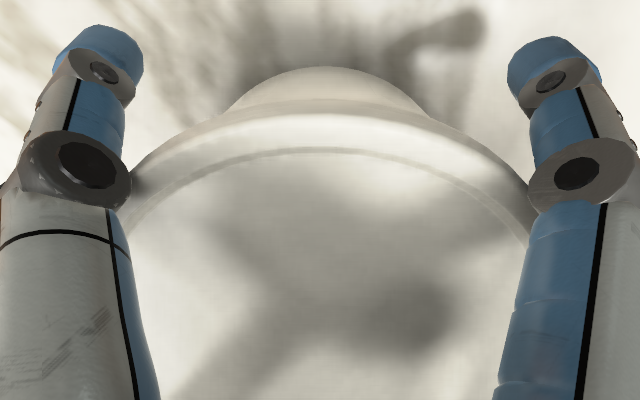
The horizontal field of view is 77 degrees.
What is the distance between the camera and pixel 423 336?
90 millimetres

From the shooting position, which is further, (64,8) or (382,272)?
(64,8)

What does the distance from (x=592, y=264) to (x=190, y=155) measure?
5.9 cm

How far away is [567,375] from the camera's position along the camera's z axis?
43 millimetres

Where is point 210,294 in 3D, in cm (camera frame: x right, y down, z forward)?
(-2.3, 2.0, 8.5)

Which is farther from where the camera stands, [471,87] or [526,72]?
[471,87]

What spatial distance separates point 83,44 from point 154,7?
0.05 meters

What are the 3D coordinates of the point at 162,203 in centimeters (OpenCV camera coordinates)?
(-2.8, 0.1, 7.3)

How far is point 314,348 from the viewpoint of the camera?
9.3 centimetres

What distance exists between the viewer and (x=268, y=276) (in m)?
0.08

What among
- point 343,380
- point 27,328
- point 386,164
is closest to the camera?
point 27,328

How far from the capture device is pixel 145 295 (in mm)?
85

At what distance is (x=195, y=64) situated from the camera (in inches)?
5.19

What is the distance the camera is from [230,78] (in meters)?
0.13

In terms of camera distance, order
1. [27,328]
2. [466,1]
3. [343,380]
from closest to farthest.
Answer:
[27,328] → [343,380] → [466,1]

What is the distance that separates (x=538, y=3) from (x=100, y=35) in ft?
0.39

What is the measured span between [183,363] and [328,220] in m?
0.05

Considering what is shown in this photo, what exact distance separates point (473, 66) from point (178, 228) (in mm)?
105

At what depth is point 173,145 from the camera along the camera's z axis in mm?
67

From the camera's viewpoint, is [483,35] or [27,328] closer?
[27,328]

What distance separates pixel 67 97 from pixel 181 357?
2.43 inches

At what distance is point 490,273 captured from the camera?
3.16 inches

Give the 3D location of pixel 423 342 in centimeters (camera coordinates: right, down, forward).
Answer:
(2.3, 3.2, 9.1)
